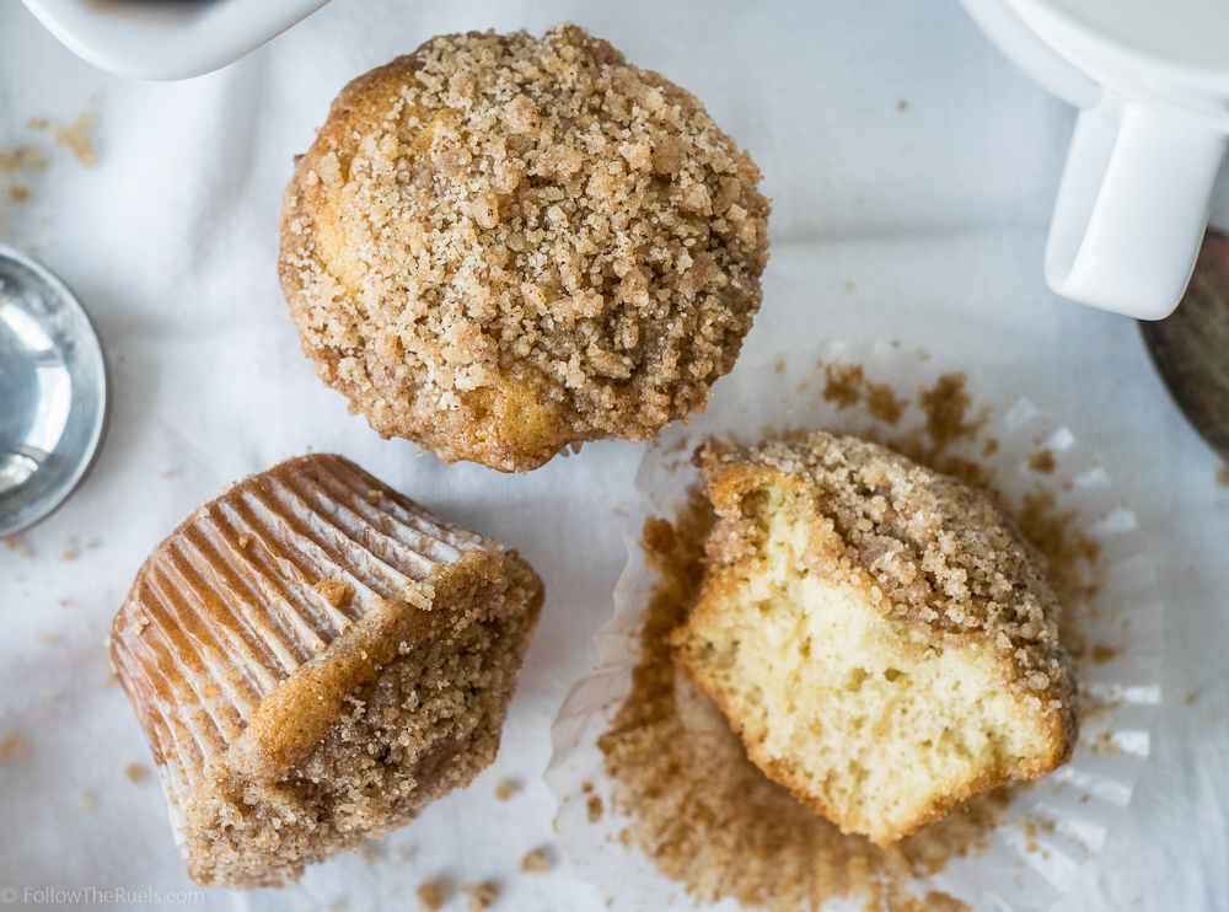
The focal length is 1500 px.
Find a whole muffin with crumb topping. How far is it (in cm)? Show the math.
Position in the image: (522, 246)
Edge pixels: (283, 242), (766, 253)
Size in the image = √((766 - 283)² + (253 - 242)²) = 483 px
Physical size ≈ 7.3 cm
Distance from the camera = focal length · physical size / size in the image = 1500 · 7.3 / 483 = 22.7 cm
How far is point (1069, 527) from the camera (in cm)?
28.3
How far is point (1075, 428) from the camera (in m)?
0.29
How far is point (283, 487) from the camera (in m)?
0.25
